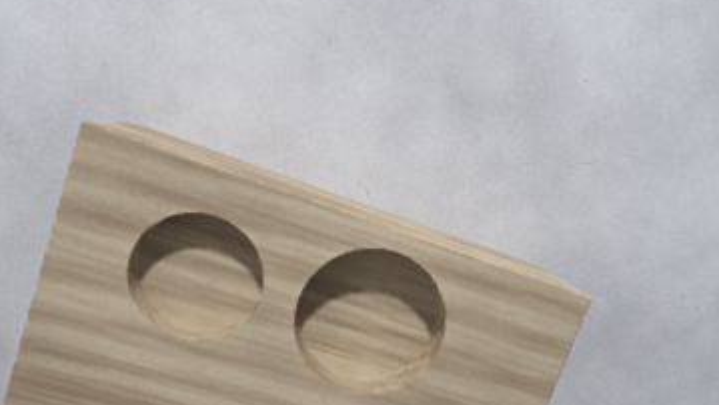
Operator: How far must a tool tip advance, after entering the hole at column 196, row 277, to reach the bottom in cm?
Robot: about 0.8 cm
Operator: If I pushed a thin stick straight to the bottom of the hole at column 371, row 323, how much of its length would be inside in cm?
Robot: about 1.2 cm
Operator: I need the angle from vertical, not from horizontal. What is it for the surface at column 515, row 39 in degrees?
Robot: about 90°
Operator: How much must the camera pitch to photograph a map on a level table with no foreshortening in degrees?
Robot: about 6°
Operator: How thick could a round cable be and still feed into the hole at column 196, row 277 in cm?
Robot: about 3.2 cm
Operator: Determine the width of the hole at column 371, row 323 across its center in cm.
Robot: about 3.9 cm
